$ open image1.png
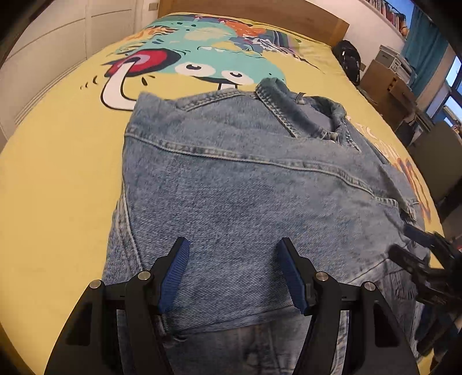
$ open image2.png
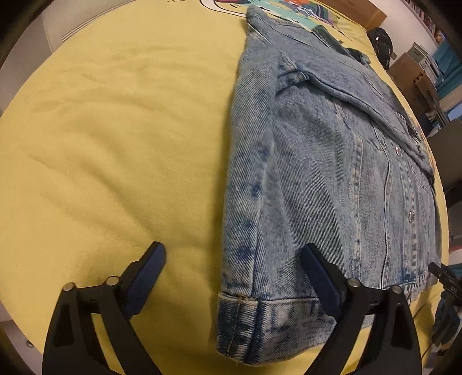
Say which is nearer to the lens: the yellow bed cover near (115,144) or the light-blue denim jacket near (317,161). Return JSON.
{"answer": "yellow bed cover"}
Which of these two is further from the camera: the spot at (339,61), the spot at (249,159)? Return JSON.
{"answer": "spot at (339,61)"}
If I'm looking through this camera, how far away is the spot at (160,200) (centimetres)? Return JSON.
{"answer_cm": 10.9}
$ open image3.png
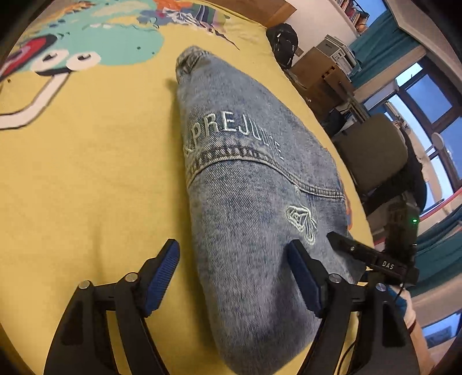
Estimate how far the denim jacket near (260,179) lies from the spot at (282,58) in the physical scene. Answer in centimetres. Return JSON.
{"answer_cm": 149.4}
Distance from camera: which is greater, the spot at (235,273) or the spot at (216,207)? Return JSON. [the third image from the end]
{"answer": "spot at (216,207)"}
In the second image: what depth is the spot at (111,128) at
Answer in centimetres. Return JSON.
{"answer_cm": 11.1}
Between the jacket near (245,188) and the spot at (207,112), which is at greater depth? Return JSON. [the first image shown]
{"answer": "spot at (207,112)"}
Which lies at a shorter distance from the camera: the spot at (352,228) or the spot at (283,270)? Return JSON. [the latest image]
{"answer": "spot at (283,270)"}
